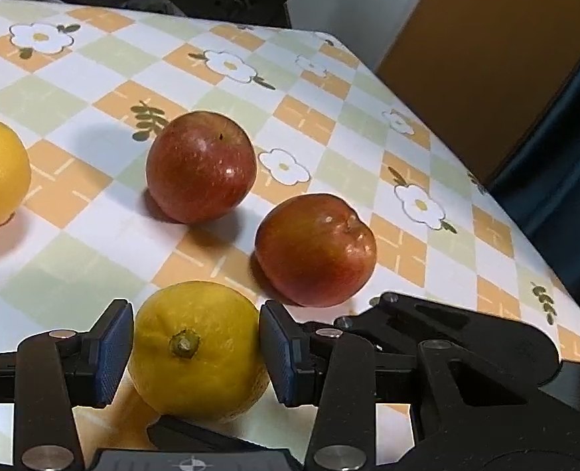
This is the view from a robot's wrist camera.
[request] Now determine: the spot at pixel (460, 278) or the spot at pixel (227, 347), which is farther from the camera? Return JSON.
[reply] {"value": "spot at pixel (460, 278)"}
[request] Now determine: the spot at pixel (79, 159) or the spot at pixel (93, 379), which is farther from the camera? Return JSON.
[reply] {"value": "spot at pixel (79, 159)"}
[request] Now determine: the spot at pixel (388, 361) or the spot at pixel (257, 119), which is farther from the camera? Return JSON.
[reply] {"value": "spot at pixel (257, 119)"}
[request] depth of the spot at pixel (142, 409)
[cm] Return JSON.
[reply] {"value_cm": 20.2}
